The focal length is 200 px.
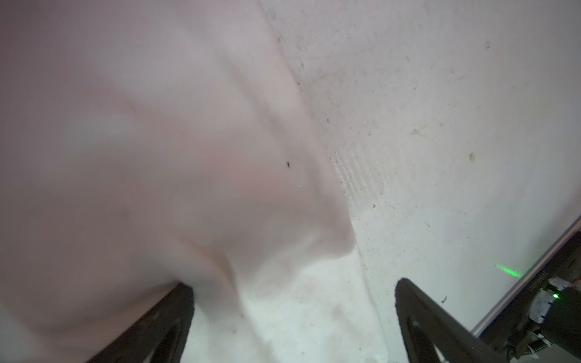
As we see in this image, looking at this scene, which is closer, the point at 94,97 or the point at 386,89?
the point at 94,97

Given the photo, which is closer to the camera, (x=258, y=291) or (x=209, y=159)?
(x=209, y=159)

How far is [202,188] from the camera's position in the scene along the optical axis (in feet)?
0.298

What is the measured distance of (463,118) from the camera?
136 mm

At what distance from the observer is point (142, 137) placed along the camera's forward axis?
0.079m

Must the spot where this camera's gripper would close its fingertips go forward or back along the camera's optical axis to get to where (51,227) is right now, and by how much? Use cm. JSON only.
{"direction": "back", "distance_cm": 1.9}

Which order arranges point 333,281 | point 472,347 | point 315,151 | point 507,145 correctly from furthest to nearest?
point 507,145 → point 333,281 → point 315,151 → point 472,347

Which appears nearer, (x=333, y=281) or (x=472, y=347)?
(x=472, y=347)

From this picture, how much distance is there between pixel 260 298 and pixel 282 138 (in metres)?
0.084

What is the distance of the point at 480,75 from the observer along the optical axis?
133 mm

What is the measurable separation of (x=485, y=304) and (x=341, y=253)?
0.668 feet

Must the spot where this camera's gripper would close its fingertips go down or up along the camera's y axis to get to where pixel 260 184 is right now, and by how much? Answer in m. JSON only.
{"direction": "up", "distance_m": 0.048}

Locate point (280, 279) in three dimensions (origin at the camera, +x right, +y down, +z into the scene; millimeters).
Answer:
(-7, 54, 115)

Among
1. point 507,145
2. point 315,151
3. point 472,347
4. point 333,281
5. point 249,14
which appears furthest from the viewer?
point 507,145

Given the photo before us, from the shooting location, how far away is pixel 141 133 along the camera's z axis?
0.079 meters

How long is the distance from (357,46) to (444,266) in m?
0.173

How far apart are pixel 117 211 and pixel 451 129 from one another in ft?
0.618

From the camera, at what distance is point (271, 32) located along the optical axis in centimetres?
8.5

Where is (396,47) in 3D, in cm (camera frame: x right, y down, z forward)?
(5.5, -6.5, 10.7)

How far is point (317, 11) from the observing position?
0.294ft

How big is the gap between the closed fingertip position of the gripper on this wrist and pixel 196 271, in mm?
46

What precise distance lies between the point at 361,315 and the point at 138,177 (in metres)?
0.157

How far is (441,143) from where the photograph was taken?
5.28 inches

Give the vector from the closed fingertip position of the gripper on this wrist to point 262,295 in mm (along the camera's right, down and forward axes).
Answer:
(-16, 11, 20)

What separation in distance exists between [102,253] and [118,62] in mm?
70

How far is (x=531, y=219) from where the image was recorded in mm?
203

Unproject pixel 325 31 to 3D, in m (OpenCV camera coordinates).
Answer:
(0.015, -0.063, 0.093)
